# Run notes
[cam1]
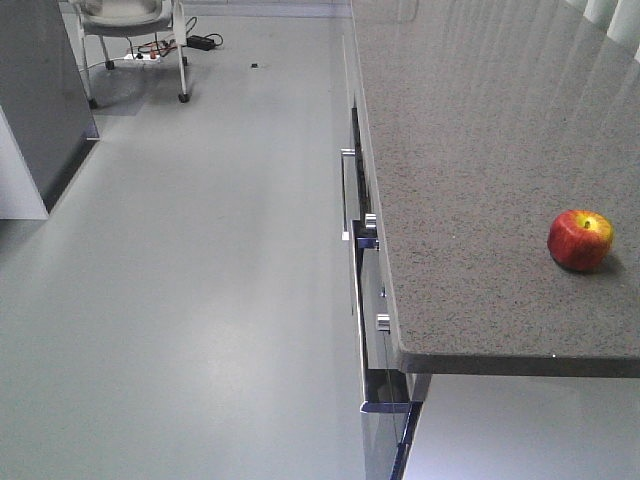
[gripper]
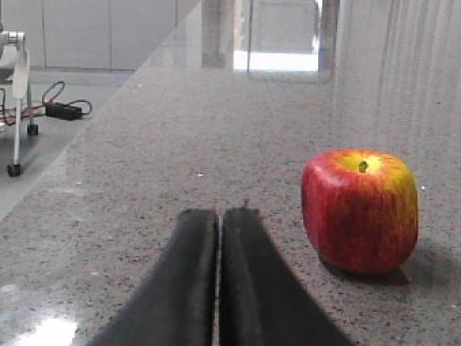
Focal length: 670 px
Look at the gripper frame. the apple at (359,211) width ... 6.6 cm
